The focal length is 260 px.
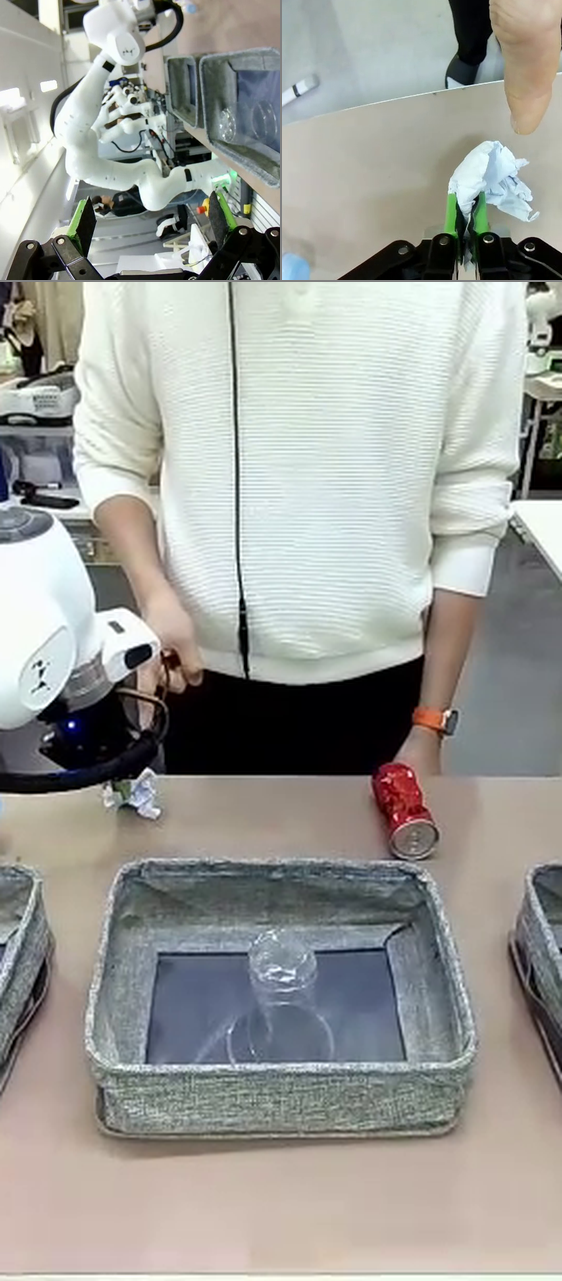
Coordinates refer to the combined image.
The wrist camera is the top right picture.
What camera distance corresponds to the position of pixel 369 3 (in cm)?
105.4

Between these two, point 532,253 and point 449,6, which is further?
point 449,6

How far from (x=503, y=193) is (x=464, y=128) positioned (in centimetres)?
4.9

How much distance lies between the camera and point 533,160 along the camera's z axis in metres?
0.165

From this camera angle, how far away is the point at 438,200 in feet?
0.570

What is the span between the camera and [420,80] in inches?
41.13

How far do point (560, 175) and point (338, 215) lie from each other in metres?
0.164

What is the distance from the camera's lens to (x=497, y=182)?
5.81 inches

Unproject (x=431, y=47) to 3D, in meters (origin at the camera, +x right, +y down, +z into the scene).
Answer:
(0.032, -0.380, 1.033)

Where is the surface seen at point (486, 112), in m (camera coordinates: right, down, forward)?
(0.042, -0.018, 0.167)

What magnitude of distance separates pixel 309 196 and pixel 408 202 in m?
0.077

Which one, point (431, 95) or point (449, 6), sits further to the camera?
point (449, 6)

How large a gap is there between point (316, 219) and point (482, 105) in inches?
5.86

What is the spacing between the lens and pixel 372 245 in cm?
18.1

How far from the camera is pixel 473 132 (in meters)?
0.168

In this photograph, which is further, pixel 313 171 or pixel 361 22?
pixel 361 22

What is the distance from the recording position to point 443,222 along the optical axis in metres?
0.174
